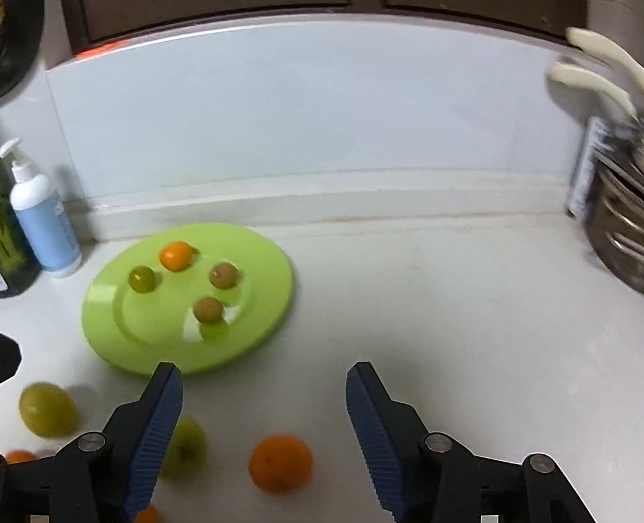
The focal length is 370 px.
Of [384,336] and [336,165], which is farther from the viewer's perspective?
[336,165]

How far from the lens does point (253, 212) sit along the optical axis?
0.459 meters

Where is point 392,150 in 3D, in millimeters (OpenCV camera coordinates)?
(89, -136, 445)

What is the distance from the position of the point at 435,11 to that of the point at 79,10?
45.7cm

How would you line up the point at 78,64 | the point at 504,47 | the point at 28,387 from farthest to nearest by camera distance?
the point at 504,47 > the point at 78,64 > the point at 28,387

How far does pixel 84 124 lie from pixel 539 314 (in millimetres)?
563

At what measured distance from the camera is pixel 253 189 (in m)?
0.451

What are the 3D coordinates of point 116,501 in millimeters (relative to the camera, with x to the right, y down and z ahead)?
(-39, 48, 55)

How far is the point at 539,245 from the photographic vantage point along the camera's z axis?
0.448 m

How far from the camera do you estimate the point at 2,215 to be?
319mm

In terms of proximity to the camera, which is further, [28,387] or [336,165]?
[336,165]

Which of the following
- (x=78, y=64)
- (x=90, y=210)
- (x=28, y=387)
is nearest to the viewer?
(x=28, y=387)

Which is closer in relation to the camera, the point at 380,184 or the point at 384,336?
the point at 384,336

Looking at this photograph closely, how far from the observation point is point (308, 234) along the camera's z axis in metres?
0.460

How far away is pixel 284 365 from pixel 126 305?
0.596 feet

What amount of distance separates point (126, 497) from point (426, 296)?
1.145 ft

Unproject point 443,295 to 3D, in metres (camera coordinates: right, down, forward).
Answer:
(0.128, 0.034, 0.375)

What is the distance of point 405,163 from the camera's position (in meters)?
0.458

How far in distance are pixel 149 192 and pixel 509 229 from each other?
48.4 cm

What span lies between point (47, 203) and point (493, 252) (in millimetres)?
533

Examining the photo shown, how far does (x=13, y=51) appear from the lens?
259 mm

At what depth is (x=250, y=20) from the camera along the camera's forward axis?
1.167ft

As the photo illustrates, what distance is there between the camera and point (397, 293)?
378mm
